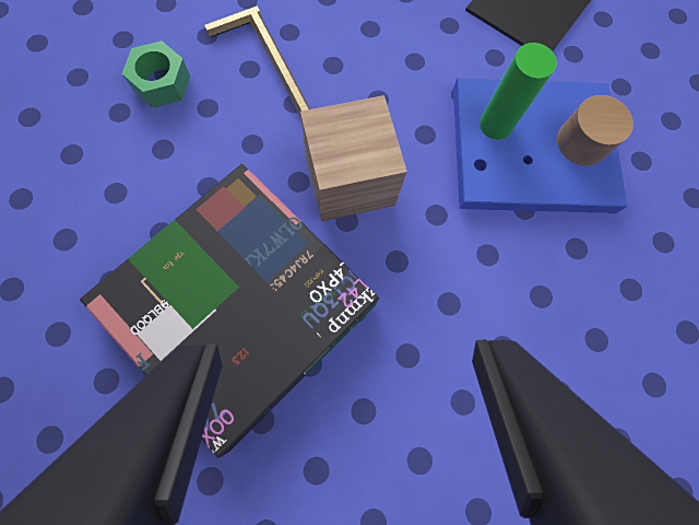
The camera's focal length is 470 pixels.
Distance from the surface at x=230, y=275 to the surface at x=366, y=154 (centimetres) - 7.5 cm
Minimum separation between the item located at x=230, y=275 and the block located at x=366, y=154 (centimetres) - 1.1 cm
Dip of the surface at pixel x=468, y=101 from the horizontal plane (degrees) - 0°
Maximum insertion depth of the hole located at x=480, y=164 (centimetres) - 0.7 cm
